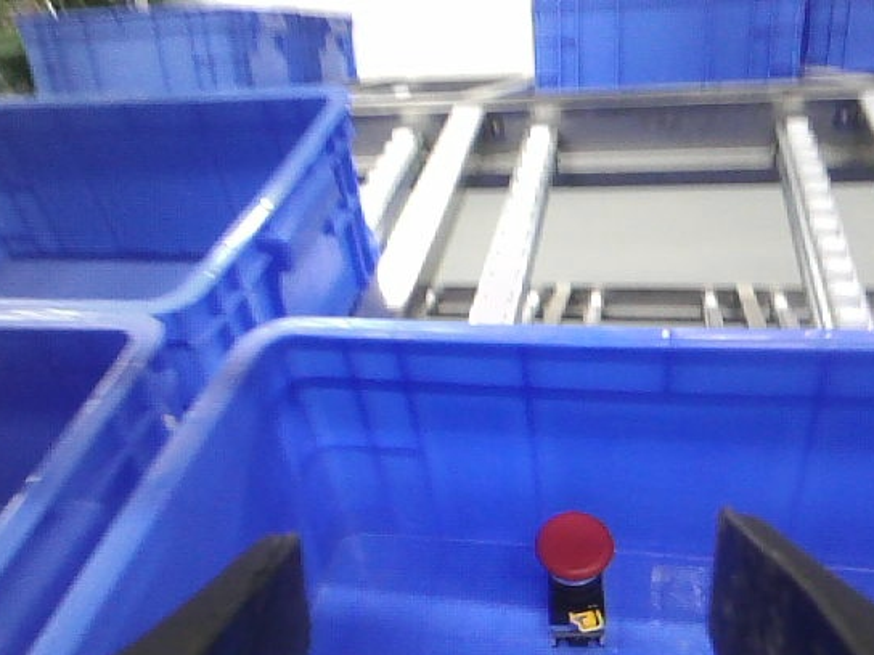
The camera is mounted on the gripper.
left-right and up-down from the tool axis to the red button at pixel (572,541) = right 0.04 meters, down 0.14 meters
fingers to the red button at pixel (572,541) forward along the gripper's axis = 0.23 meters
